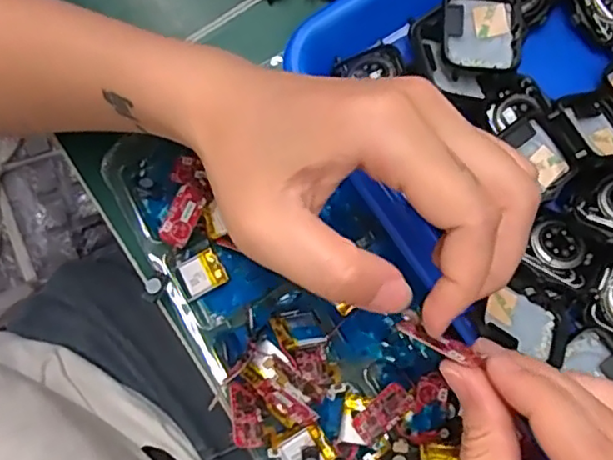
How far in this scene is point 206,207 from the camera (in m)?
0.297

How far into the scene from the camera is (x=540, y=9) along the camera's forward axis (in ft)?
0.970

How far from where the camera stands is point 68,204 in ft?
2.873

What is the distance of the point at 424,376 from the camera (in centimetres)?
27.8

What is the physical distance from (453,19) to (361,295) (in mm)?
159

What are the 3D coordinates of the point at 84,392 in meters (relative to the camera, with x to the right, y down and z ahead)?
(-0.156, 0.114, 0.433)

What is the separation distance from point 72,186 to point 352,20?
690 mm

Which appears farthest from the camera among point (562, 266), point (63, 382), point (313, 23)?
point (63, 382)

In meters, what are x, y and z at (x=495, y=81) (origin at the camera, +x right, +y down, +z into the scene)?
(0.090, -0.070, 0.282)

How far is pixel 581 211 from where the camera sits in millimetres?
264

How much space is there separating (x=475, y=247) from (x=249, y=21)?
0.741ft

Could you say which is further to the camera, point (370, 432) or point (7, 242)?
point (7, 242)

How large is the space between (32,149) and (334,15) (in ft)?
2.404

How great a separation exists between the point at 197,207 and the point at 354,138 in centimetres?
14.1

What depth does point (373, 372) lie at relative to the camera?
0.934 feet

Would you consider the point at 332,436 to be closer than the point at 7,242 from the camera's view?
Yes

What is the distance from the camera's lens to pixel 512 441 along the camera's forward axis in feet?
0.596

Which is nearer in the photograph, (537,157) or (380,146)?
(380,146)

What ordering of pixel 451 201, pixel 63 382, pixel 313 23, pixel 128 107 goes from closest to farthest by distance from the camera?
pixel 451 201
pixel 128 107
pixel 313 23
pixel 63 382

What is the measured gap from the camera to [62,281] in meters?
0.520

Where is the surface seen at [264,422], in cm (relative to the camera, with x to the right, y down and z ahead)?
(-1.9, 8.8, 27.9)

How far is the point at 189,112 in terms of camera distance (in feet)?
0.711
